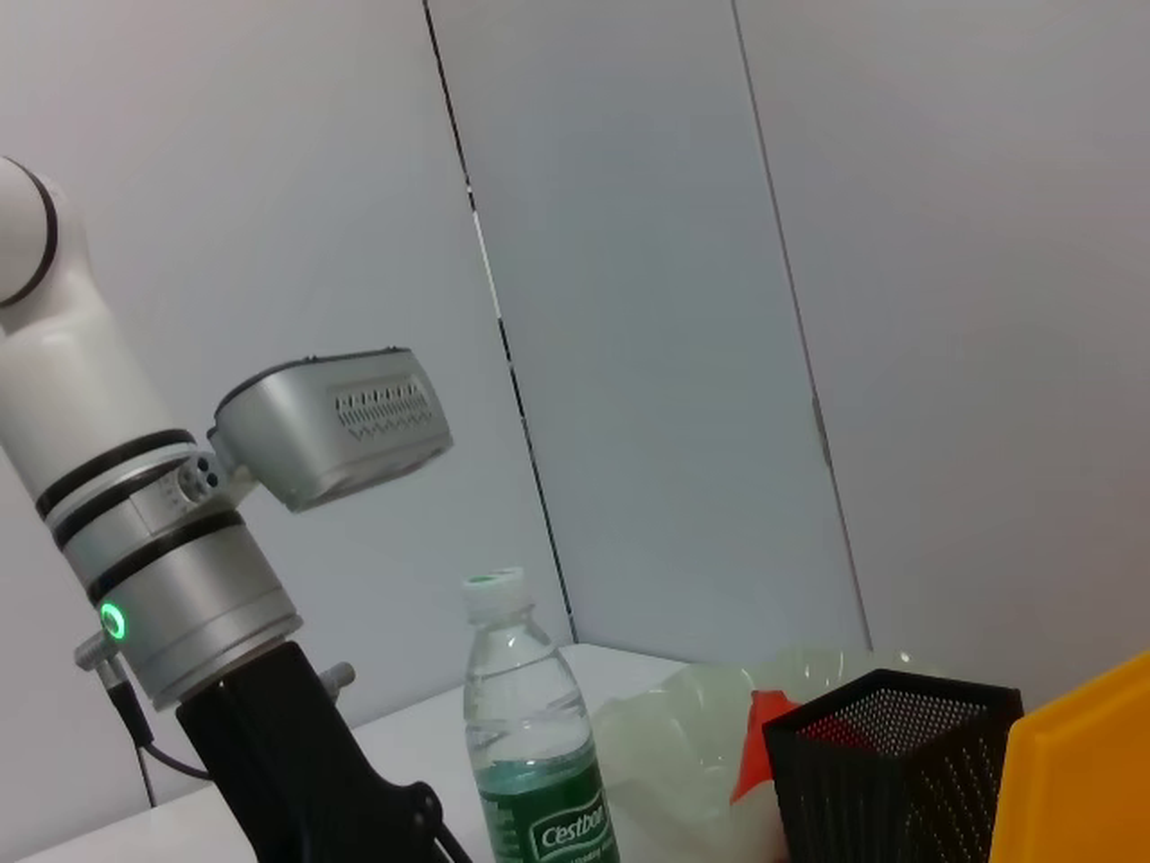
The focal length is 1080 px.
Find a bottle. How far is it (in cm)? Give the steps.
Location: (525, 711)
Endpoints: (467, 736), (587, 710)
Apparent size = √((587 − 467)² + (736 − 710)²) = 123 px
True size ≈ 5.7 cm
Depth = focal length × true size / apparent size = 1080 × 5.7 / 123 = 50.0 cm
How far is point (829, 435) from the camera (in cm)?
72.4
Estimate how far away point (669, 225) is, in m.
0.812
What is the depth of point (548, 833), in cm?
49.9
